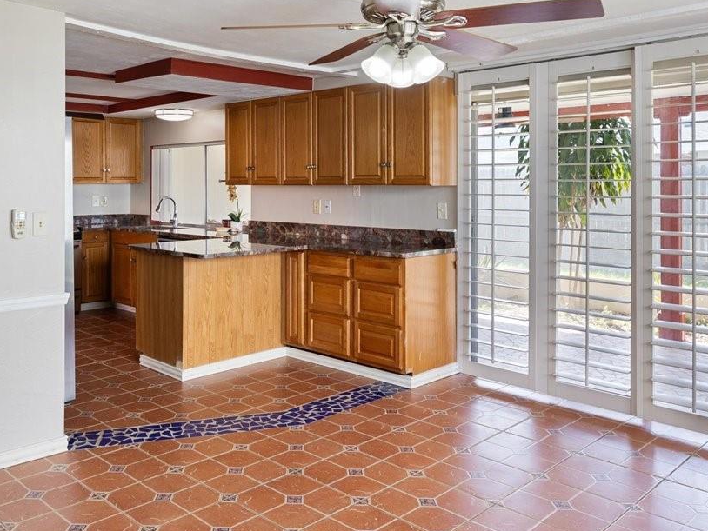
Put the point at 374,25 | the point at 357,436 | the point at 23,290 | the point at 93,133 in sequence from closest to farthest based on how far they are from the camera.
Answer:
the point at 374,25 < the point at 23,290 < the point at 357,436 < the point at 93,133

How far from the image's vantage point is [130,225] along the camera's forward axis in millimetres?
7870

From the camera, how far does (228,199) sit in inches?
277

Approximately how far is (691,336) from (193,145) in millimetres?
5100

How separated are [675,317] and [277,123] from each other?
135 inches

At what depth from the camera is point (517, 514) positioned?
322 centimetres

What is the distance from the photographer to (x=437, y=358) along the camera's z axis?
5.18m

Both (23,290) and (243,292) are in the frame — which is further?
(243,292)

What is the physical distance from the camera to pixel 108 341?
5.97 metres

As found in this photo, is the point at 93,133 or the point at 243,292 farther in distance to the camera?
the point at 93,133

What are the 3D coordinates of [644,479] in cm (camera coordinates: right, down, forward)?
(139, 100, 366)

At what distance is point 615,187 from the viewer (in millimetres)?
4290

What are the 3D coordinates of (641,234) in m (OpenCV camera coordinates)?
(1.65, -0.21, 4.15)

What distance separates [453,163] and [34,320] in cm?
309

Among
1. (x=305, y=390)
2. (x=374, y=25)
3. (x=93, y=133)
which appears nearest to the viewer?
(x=374, y=25)

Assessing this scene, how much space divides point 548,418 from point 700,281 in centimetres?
120

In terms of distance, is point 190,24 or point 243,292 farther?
point 243,292

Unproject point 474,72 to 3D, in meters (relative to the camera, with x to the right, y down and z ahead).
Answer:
(0.86, -1.41, 4.82)

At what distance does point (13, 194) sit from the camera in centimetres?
326

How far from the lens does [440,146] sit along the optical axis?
4956 mm

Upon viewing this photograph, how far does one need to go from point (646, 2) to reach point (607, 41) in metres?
0.71

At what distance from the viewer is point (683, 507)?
3.38 meters

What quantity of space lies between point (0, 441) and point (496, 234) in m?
3.35
